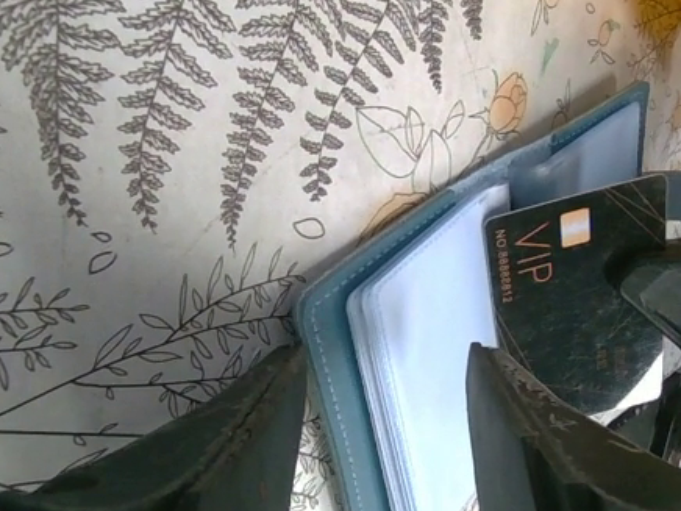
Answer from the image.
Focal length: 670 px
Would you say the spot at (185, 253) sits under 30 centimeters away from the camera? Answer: Yes.
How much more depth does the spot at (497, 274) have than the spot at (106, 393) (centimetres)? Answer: 6.6
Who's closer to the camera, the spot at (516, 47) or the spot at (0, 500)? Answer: spot at (0, 500)
